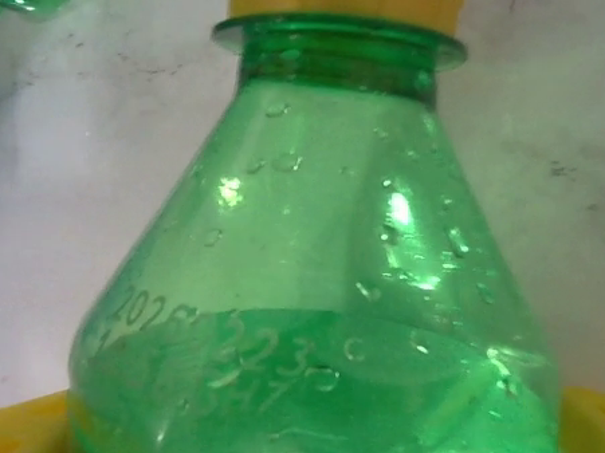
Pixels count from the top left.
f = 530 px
Range to point [290, 387]?
=> Point [290, 387] has a depth from the camera of 0.06 m.
Checking: how far is point [89, 259] from my camera right now?
=> The camera is separated from point [89, 259] by 0.13 m.
distance from camera to point [275, 66]?
=> The camera sees point [275, 66] at a depth of 0.07 m.
Which is closer to the camera if you compare point [102, 161] and point [533, 292]?
=> When point [102, 161] and point [533, 292] are compared by distance to the camera, the closer is point [533, 292].
Distance from point [346, 276] to point [102, 161]?
=> Going straight from point [102, 161] to point [346, 276] covers 0.08 m.
how far away is point [346, 276] from the camera in this shot
=> In camera coordinates, point [346, 276] has a depth of 0.07 m.
What's the camera's distance to point [499, 409]?
=> From the viewpoint of this photo, point [499, 409] is 0.07 m away.
Please compute the straight-line distance between point [275, 66] and point [499, 409].
=> The estimated distance from point [499, 409] to point [275, 66] is 0.05 m.
